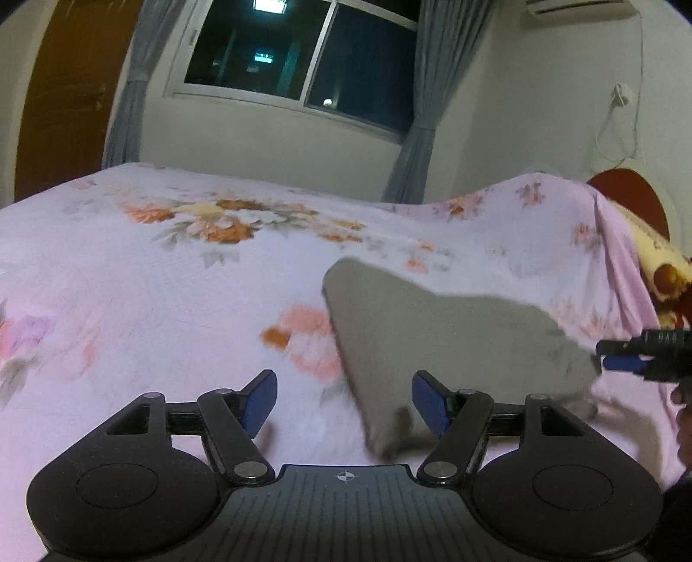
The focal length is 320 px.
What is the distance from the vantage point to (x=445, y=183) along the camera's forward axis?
2.193m

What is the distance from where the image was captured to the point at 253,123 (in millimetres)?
1691

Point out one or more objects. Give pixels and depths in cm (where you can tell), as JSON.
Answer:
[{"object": "brown door", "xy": [65, 87]}, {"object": "pink floral bed", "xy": [152, 281], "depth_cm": 29.6}, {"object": "red headboard", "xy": [627, 195]}, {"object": "yellow patterned pillow", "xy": [658, 260]}, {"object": "window", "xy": [294, 52]}]

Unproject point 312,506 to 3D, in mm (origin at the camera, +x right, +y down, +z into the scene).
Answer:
(-6, 39, 51)

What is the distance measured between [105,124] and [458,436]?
7.329 feet

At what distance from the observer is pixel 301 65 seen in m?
1.643

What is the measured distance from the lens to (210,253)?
0.405 metres

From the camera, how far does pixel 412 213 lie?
1291 mm

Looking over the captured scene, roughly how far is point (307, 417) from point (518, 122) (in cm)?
212.7

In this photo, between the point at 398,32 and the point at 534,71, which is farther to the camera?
the point at 398,32

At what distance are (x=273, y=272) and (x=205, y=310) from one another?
13.3 centimetres

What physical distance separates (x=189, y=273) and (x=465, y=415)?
335 mm

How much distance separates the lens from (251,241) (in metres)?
0.483

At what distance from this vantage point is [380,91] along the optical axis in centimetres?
184.3

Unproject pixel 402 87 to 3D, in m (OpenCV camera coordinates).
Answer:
(0.374, -1.453, 1.856)

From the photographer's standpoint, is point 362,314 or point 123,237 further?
point 123,237

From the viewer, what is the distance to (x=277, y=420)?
18.6 centimetres

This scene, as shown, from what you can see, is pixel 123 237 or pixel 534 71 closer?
pixel 123 237
